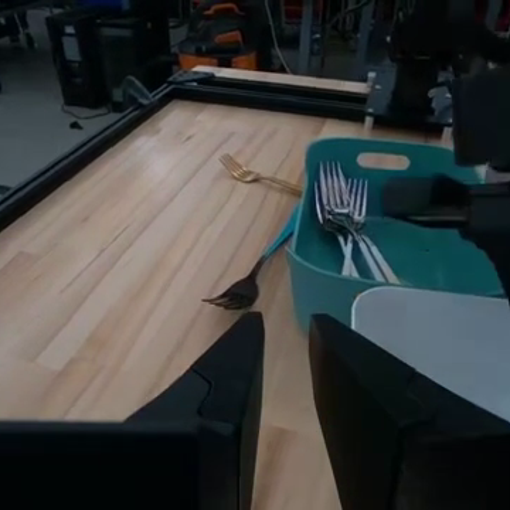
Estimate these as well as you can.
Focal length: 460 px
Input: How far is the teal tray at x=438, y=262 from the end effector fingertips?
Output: 338 millimetres from the fingertips.
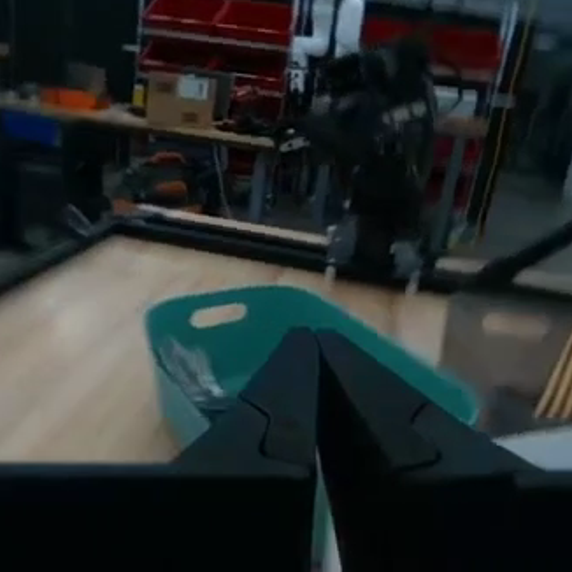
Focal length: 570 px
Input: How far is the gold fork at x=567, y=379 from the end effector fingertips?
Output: 396 millimetres from the fingertips.
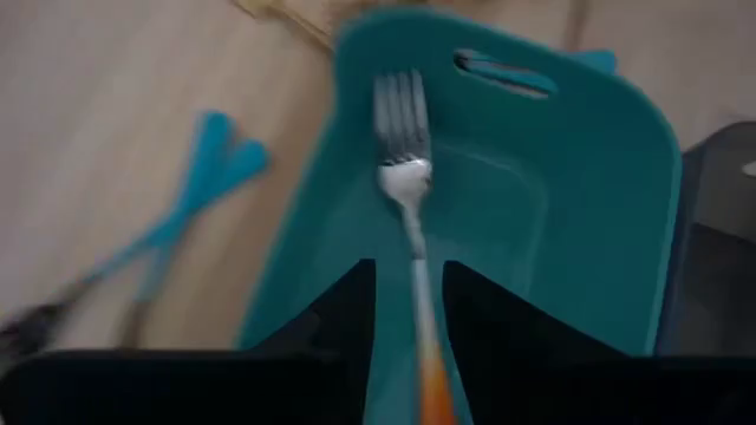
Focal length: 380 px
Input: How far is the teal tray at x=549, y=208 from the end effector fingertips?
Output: 134 millimetres from the fingertips.
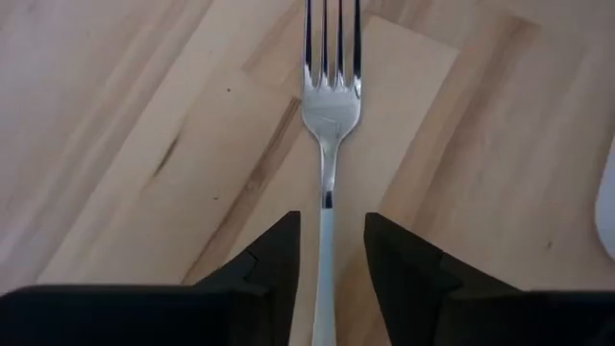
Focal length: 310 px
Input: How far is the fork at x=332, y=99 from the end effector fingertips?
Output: 57 millimetres from the fingertips.
